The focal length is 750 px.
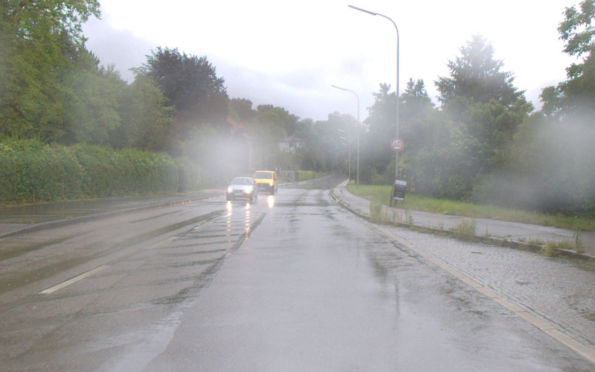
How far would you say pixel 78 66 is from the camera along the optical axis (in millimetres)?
47599

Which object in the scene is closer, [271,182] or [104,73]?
[104,73]

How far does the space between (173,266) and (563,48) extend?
620 inches

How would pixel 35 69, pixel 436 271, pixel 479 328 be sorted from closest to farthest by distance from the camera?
pixel 479 328 → pixel 436 271 → pixel 35 69

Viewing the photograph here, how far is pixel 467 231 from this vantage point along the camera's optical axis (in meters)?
19.8

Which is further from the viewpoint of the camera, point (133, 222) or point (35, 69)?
point (35, 69)

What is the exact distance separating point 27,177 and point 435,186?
72.2ft

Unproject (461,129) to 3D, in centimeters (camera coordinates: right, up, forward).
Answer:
(812, 268, 3732)

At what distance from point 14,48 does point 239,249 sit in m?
30.5

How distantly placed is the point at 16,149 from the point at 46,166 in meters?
1.95

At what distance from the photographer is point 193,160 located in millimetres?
59065

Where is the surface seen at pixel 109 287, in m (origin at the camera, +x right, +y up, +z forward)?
(-2.46, -1.26, 9.92)

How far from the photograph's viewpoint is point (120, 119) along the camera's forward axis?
41586mm

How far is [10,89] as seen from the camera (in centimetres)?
3823

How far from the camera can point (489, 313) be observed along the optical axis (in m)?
8.39

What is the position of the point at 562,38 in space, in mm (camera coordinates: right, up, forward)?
(8156, 4335, 23055)

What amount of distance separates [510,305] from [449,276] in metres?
2.58

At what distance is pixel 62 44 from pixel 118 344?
43.1 meters

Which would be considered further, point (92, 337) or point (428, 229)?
point (428, 229)

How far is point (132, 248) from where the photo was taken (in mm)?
14819

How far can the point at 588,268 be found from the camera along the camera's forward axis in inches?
522

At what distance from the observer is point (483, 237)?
1920 centimetres

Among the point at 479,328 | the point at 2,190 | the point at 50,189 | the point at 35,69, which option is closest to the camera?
the point at 479,328
